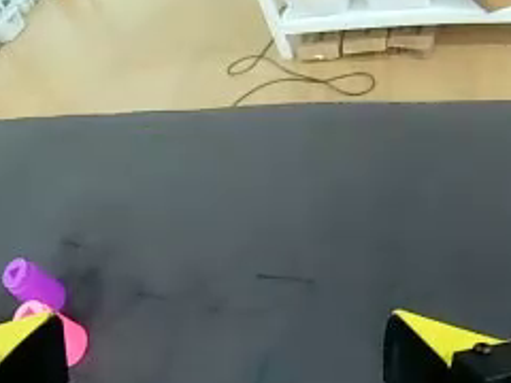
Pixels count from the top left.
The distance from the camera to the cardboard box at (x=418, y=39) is 153.0 centimetres.
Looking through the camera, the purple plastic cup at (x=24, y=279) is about 34.0 centimetres away.
